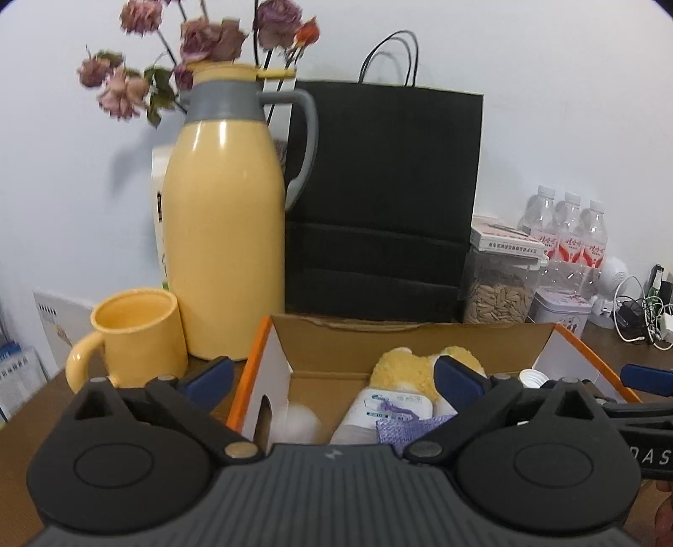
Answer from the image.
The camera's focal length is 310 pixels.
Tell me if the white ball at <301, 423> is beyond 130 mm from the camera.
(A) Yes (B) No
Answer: A
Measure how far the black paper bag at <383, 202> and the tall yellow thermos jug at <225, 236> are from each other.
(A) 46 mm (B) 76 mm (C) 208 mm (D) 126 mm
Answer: C
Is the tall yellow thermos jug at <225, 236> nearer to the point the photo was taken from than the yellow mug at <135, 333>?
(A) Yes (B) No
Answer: B
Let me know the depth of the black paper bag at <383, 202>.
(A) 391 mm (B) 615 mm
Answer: A
